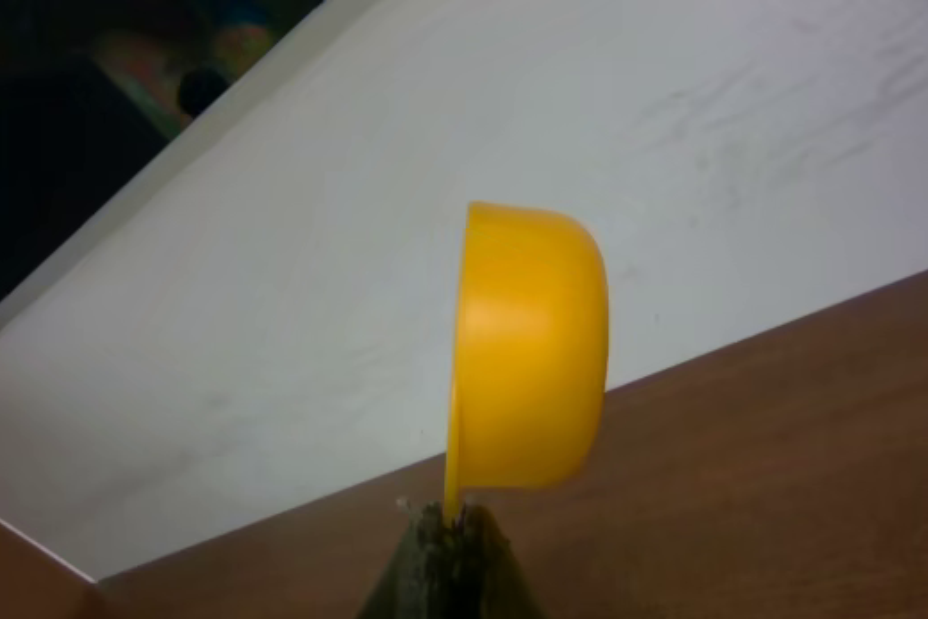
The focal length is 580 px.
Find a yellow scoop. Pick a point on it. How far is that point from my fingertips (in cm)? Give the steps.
Where the fingertips would meet: pixel (459, 533), depth ≈ 9.5 cm
Yellow scoop: pixel (530, 339), depth ≈ 9.3 cm
Ahead = object depth − fingertip depth = 9.3 − 9.5 = -0.2 cm
Right of the fingertips ≈ 1.1 cm
Down from the fingertips ≈ -3.2 cm
Distance = √(ahead² + right² + down²) = √((-0.2)² + 1.1² + (-3.2)²) = 3.4 cm
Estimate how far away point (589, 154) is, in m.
0.422
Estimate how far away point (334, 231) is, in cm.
49.4
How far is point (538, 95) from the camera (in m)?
0.407
